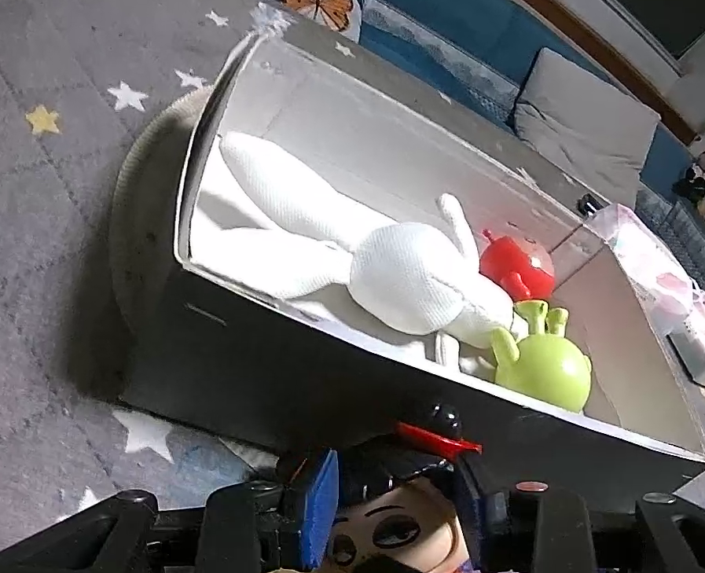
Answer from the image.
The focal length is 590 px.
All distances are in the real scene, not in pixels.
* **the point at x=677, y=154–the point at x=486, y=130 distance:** 83.9 in
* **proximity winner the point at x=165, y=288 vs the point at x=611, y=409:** the point at x=165, y=288
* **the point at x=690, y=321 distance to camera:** 21.4 in
